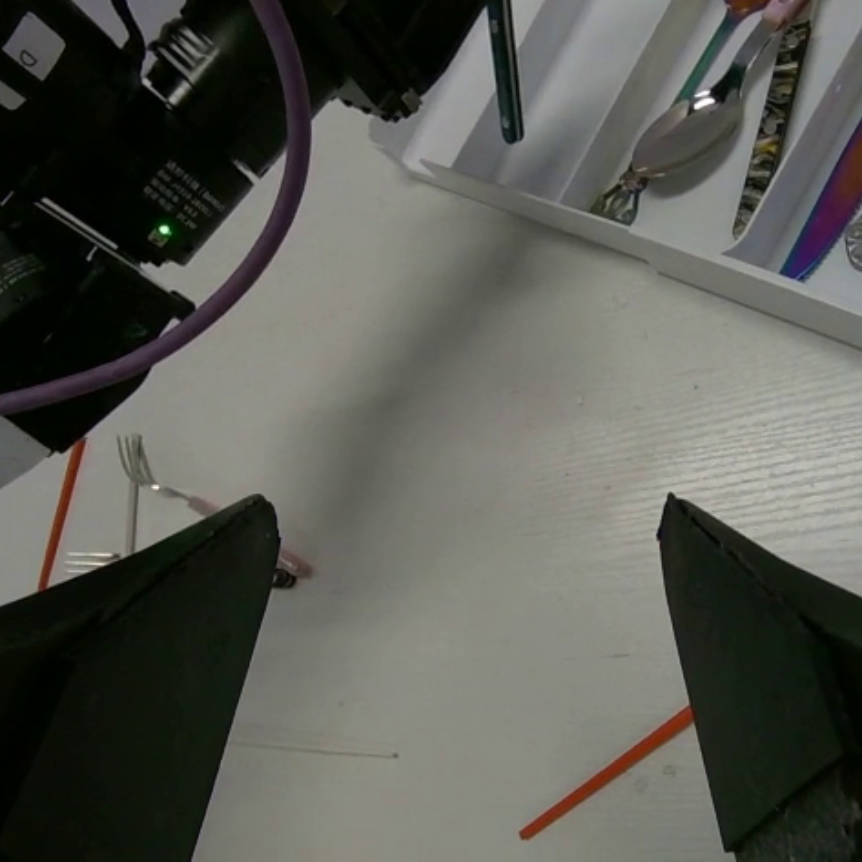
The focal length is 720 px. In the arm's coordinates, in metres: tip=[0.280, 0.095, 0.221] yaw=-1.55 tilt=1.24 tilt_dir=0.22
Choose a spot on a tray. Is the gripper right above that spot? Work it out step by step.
Tray: at (609, 51)
Going straight down, the gripper lands at: (715, 592)
Offset right in the picture ~ -0.030 m
Offset up in the picture ~ 0.309 m
Picture right, in the arm's axes = (cos(yaw), sin(yaw)) = (cos(-1.55), sin(-1.55)) = (0.021, -1.000)
Picture up, in the arm's axes = (-sin(yaw), cos(yaw)) = (1.000, 0.021)
Move = offset right * picture right + offset up * picture up = -0.030 * (0.021, -1.000) + 0.309 * (1.000, 0.021) = (0.308, 0.036) m
Goal = tip + move = (0.280, 0.095) + (0.308, 0.036) = (0.588, 0.131) m
Distance to move = sqrt(0.308**2 + 0.036**2) = 0.310 m
Lined up (within 0.02 m)? 0.310 >= 0.02, so no
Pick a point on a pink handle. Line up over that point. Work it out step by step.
Pink handle: at (782, 13)
Going straight down, the gripper lands at: (715, 592)
Offset right in the picture ~ 0.065 m
Offset up in the picture ~ 0.276 m
Picture right, in the arm's axes = (cos(yaw), sin(yaw)) = (cos(-1.55), sin(-1.55)) = (0.021, -1.000)
Picture up, in the arm's axes = (-sin(yaw), cos(yaw)) = (1.000, 0.021)
Move = offset right * picture right + offset up * picture up = 0.065 * (0.021, -1.000) + 0.276 * (1.000, 0.021) = (0.277, -0.059) m
Goal = tip + move = (0.280, 0.095) + (0.277, -0.059) = (0.557, 0.036) m
Distance to move = sqrt(0.277**2 + (-0.059)**2) = 0.283 m
Lined up already (within 0.02 m)? 0.283 >= 0.02, so no
